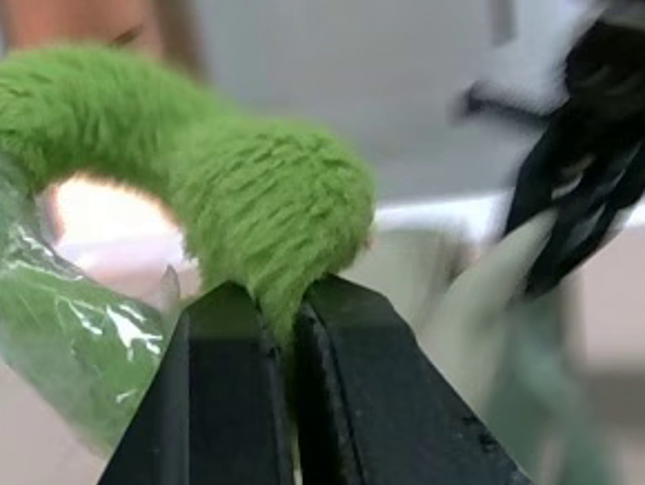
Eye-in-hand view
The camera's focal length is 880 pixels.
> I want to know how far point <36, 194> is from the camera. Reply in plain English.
Seen from the camera, point <36, 194> lies at a depth of 12.1 centimeters.
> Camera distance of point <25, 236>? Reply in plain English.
Point <25, 236> appears at a camera distance of 11.3 centimeters.
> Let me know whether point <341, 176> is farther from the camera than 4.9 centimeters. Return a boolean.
True
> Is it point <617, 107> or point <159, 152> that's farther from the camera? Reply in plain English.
Depth comparison of point <617, 107> and point <159, 152>: the farther is point <617, 107>.
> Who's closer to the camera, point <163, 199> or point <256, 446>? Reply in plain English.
Of point <163, 199> and point <256, 446>, the camera is closer to point <256, 446>.
